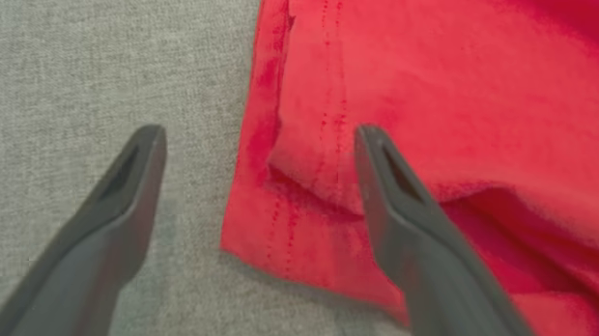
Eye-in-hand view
The estimated depth of the spot at 279,56 from the camera is 14.8 cm.
Relative to the camera, the spot at 84,263 sits at a depth of 7.1 cm.
The range from the camera to the spot at 288,251 is 12.3 cm.
